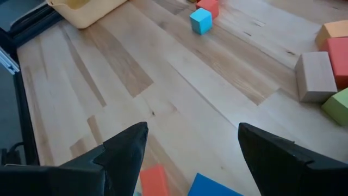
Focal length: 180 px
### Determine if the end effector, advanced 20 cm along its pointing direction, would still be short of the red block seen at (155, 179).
Nope

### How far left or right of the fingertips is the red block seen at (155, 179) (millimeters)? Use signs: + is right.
-37

